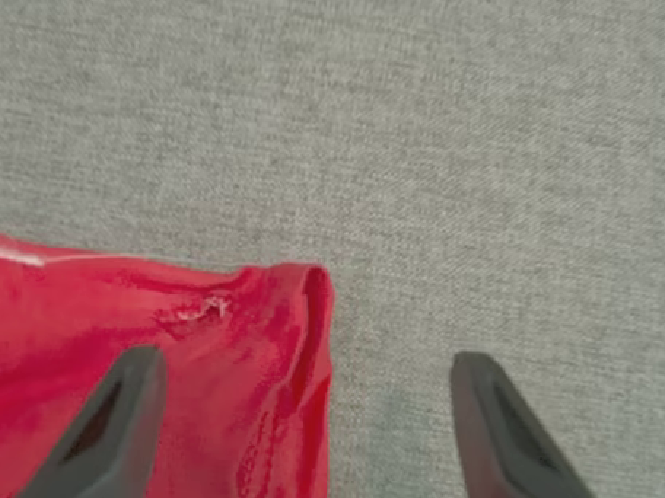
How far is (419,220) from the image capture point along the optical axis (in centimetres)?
14.8

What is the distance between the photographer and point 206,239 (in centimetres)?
14.1

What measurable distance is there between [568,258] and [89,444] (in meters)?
0.104

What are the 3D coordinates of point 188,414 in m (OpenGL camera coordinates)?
(-0.027, -0.031, -0.131)

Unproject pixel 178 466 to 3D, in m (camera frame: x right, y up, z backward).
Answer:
(-0.029, -0.040, -0.129)

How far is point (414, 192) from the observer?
14.9cm

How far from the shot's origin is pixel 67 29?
0.143 m

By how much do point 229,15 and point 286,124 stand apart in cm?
2.6

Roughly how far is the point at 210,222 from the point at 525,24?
80mm

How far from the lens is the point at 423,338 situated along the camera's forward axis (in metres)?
0.143

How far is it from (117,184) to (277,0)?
5.2 centimetres

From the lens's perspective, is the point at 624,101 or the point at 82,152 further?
the point at 624,101

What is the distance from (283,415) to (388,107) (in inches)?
2.63

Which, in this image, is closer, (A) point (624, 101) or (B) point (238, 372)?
(B) point (238, 372)

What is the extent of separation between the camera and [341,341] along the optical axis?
0.141 m

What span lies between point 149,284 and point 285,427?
0.038 m

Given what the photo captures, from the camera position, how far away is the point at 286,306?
0.136 m

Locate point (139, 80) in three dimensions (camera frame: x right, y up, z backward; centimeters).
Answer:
(-3.9, 3.4, -14.4)

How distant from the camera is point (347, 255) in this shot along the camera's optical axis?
145mm

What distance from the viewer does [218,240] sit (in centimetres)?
14.1
